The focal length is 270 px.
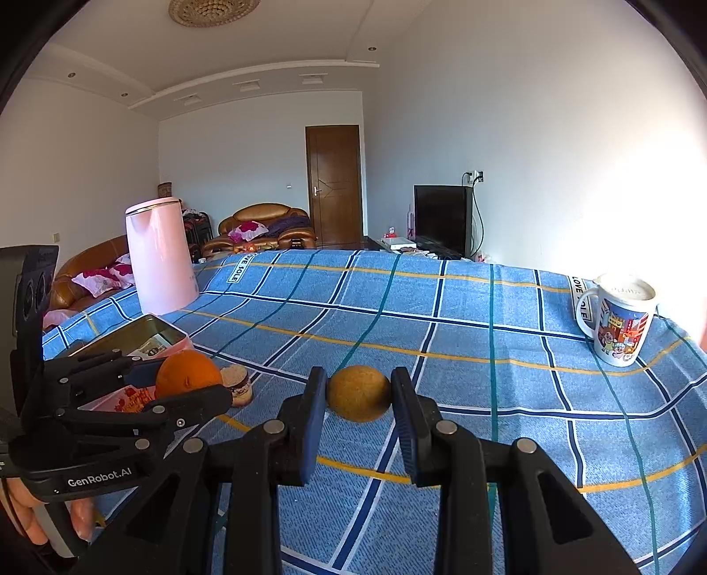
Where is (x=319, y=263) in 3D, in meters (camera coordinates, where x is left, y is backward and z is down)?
(0.066, -0.476, -0.073)

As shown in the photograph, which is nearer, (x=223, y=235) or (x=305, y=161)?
(x=223, y=235)

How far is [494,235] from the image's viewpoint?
1.468 m

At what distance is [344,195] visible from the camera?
431.0 cm

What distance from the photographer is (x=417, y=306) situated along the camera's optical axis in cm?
38.0

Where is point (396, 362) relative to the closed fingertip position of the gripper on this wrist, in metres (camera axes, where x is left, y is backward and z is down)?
(-0.041, -0.154, 0.025)

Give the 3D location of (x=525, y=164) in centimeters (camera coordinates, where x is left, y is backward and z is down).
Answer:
(-86.9, -106.3, -72.0)

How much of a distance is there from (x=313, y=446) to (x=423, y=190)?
2.134 m

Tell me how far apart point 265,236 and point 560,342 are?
3567 millimetres

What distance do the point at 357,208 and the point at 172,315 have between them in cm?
436.8

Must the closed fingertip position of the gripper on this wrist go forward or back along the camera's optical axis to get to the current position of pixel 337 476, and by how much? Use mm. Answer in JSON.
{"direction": "forward", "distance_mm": 33}

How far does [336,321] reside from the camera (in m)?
0.376

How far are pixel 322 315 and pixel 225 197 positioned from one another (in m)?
4.332

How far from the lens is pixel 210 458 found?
0.064 meters

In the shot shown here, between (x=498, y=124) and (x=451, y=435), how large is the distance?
1.718 meters

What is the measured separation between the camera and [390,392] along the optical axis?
0.113 meters

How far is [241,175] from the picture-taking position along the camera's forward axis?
3.714 m

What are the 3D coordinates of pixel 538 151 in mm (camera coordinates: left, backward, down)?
(-887, -942, -748)

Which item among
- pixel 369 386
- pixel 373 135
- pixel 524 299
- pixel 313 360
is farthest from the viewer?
pixel 373 135

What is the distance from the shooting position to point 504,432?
176 mm

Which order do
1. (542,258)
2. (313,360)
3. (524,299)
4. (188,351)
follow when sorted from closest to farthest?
(188,351) < (313,360) < (524,299) < (542,258)

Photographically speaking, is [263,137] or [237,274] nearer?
[237,274]

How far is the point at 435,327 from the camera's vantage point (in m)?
0.344

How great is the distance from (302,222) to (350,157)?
1.545 meters

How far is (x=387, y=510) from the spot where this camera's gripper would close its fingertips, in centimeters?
9.5

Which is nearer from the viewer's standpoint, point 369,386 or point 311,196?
point 369,386

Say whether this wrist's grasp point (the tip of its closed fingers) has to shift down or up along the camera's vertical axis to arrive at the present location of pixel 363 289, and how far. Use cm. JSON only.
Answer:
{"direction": "up", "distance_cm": 5.9}
